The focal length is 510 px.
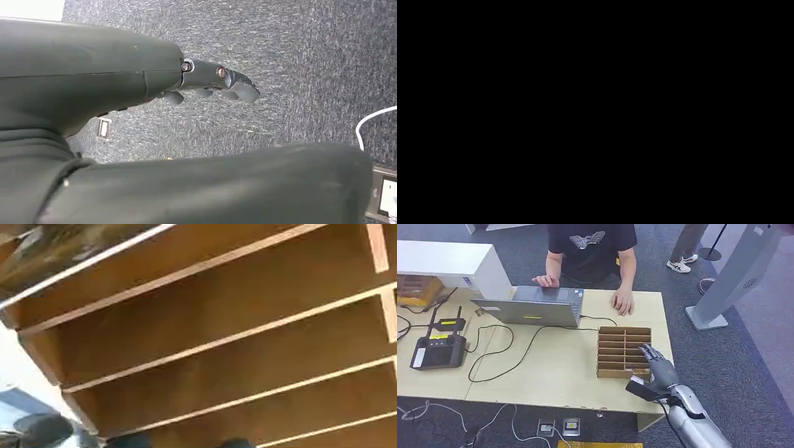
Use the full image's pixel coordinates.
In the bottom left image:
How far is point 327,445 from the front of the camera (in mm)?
199

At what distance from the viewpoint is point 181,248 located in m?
0.137

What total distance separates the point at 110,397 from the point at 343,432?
0.290 ft

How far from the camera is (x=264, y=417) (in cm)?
18.7

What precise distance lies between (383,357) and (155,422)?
72 millimetres

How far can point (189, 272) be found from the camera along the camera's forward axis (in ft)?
0.444

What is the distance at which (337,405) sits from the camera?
183mm

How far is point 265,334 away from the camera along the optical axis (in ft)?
0.568

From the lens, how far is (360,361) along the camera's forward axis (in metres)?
0.161

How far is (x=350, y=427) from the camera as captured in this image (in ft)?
0.655

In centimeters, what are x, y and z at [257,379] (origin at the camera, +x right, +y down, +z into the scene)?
(1.8, 1.4, 16.7)

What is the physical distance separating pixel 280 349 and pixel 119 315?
53 millimetres

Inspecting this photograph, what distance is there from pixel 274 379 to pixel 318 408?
27 millimetres

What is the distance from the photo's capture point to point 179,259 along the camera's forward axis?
0.136 metres

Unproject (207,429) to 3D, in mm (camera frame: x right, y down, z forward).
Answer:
(3, 35, 191)

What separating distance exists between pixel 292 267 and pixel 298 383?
0.118 ft

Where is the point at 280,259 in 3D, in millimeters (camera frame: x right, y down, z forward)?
(23, -22, 155)
